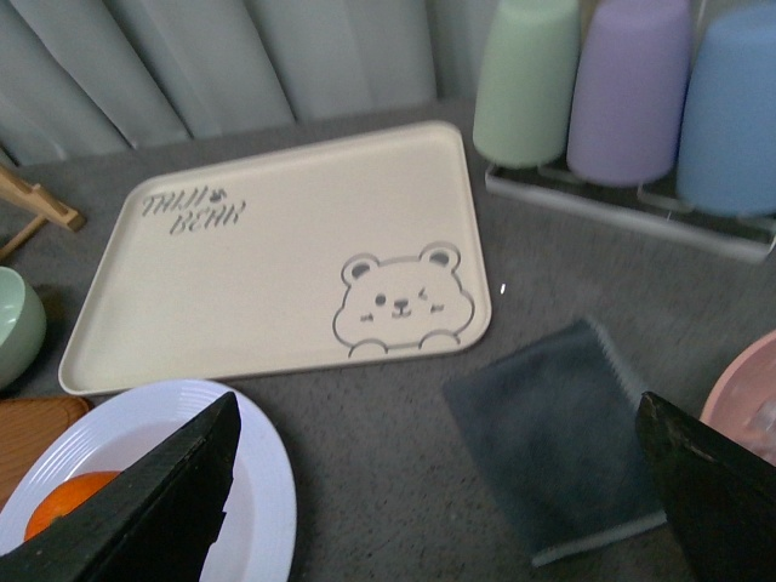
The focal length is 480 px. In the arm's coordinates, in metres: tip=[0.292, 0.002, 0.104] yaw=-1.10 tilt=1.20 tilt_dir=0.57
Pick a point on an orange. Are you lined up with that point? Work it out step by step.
Orange: pixel (76, 490)
Going straight down, the gripper lands at: (492, 574)
Gap right in the picture ≈ -0.250 m
Gap up in the picture ≈ 0.043 m
Picture right, in the arm's axes = (cos(yaw), sin(yaw)) = (cos(-1.10), sin(-1.10)) = (0.454, -0.891)
Picture up, in the arm's axes = (-sin(yaw), cos(yaw)) = (0.891, 0.454)
Move = gap right × picture right + gap up × picture up = -0.250 × (0.454, -0.891) + 0.043 × (0.891, 0.454) = (-0.075, 0.242) m
Target = tip + move = (0.292, 0.002) + (-0.075, 0.242) = (0.217, 0.244) m
Distance to move = √((-0.075)² + 0.242²) = 0.253 m
Lined up (within 0.02 m)? 0.253 ≥ 0.02, so no
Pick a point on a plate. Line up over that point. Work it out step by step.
Plate: pixel (125, 427)
Going straight down, the gripper lands at: (492, 574)
Gap right in the picture ≈ -0.260 m
Gap up in the picture ≈ 0.099 m
Picture right, in the arm's axes = (cos(yaw), sin(yaw)) = (cos(-1.10), sin(-1.10)) = (0.454, -0.891)
Picture up, in the arm's axes = (-sin(yaw), cos(yaw)) = (0.891, 0.454)
Move = gap right × picture right + gap up × picture up = -0.260 × (0.454, -0.891) + 0.099 × (0.891, 0.454) = (-0.030, 0.277) m
Target = tip + move = (0.292, 0.002) + (-0.030, 0.277) = (0.262, 0.279) m
Distance to move = √((-0.030)² + 0.277²) = 0.279 m
Lined up before moving (within 0.02 m)? 0.279 ≥ 0.02, so no
